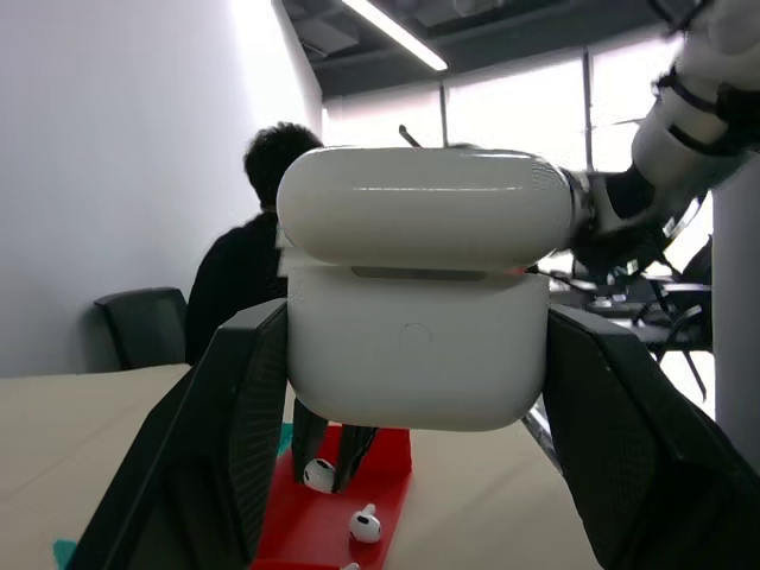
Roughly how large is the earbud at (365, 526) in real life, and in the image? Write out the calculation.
Physical size ≈ 1.9 cm
Edge pixels: (365, 507), (365, 542)
Apparent size = 542 − 507 = 35 px
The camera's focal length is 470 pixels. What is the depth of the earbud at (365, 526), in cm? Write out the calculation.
Distance from the camera = focal length × physical size ÷ apparent size = 470 × 1.9 ÷ 35 = 25.5 cm
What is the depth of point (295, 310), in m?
0.092
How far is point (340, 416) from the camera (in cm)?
9.0
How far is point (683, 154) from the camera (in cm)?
30.7
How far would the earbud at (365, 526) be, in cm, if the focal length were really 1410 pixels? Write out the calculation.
Distance from the camera = focal length × physical size ÷ apparent size = 1410 × 1.9 ÷ 35 = 76.5 cm
